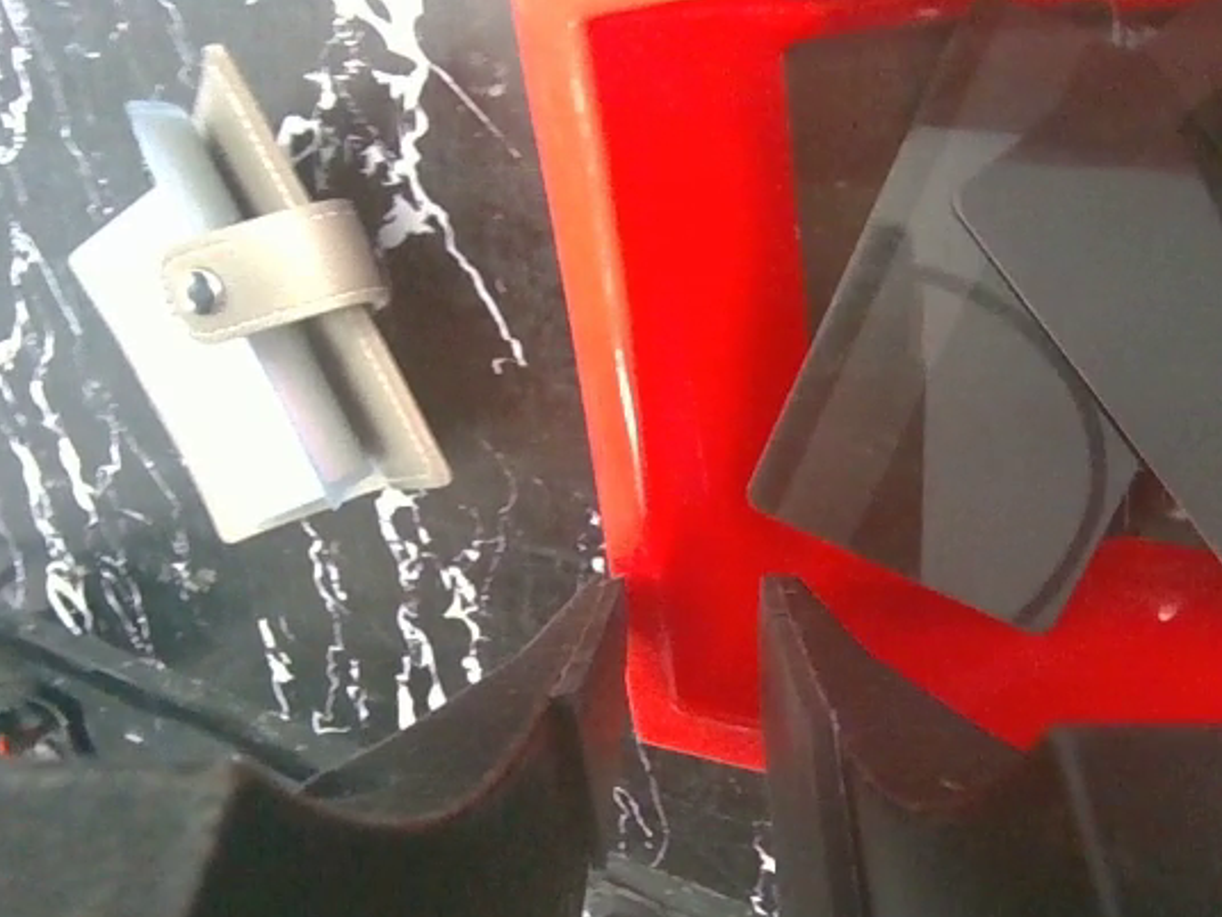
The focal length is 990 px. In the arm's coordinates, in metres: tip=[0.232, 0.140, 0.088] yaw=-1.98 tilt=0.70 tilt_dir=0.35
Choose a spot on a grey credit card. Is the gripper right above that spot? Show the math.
Grey credit card: at (1109, 213)
Where the gripper would land: (711, 577)
Gap right in the picture: about 0.045 m
Gap up in the picture: about 0.054 m
Picture right, in the arm's axes = (cos(yaw), sin(yaw)) = (cos(-1.98), sin(-1.98)) = (-0.398, -0.917)
Picture up, in the arm's axes = (-sin(yaw), cos(yaw)) = (0.917, -0.398)
Move = gap right * picture right + gap up * picture up = 0.045 * (-0.398, -0.917) + 0.054 * (0.917, -0.398) = (0.032, -0.063) m
New position = tip + move = (0.232, 0.140) + (0.032, -0.063) = (0.264, 0.077) m
Distance to move = sqrt(0.032^2 + (-0.063)^2) = 0.071 m
Lined up (within 0.02 m)? 0.071 >= 0.02, so no
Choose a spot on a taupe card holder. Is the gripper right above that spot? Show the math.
Taupe card holder: at (229, 274)
Where the gripper would land: (711, 577)
Gap right in the picture: about -0.114 m
Gap up in the picture: about 0.036 m
Picture right, in the arm's axes = (cos(yaw), sin(yaw)) = (cos(-1.98), sin(-1.98)) = (-0.398, -0.917)
Picture up, in the arm's axes = (-sin(yaw), cos(yaw)) = (0.917, -0.398)
Move = gap right * picture right + gap up * picture up = -0.114 * (-0.398, -0.917) + 0.036 * (0.917, -0.398) = (0.078, 0.090) m
New position = tip + move = (0.232, 0.140) + (0.078, 0.090) = (0.310, 0.230) m
Distance to move = sqrt(0.078^2 + 0.090^2) = 0.119 m
Lined up (within 0.02 m)? 0.119 >= 0.02, so no
